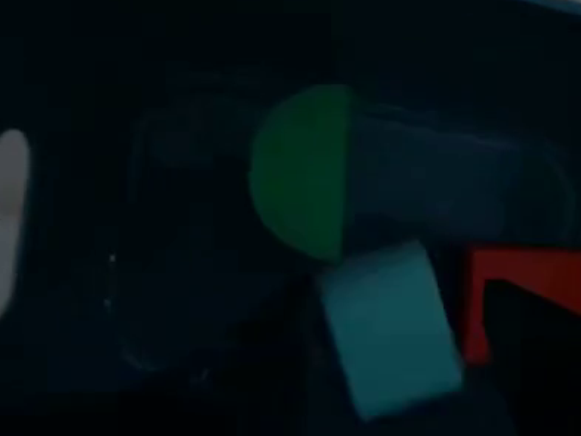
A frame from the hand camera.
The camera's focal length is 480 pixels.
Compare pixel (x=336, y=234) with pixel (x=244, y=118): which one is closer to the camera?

Looks like pixel (x=336, y=234).

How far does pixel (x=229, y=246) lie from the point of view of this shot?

13.2 cm from the camera.

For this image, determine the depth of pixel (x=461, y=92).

It's about 11.7 cm away.

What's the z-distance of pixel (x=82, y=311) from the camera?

Approximately 12.2 cm.

